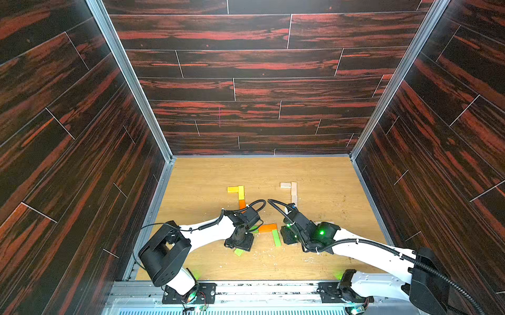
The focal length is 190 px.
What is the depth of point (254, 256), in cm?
84.3
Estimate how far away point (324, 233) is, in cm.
56.7
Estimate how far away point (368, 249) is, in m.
0.482
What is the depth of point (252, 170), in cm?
114.8
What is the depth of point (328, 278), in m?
0.791
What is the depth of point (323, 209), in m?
0.997
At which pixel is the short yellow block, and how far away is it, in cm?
(231, 190), 103.5 cm
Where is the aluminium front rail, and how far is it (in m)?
(233, 298), 0.740 m
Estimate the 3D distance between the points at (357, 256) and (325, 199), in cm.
53.8
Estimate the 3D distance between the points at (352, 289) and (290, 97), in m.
0.812
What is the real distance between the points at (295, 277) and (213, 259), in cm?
35.2
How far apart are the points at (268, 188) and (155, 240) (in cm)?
69.3
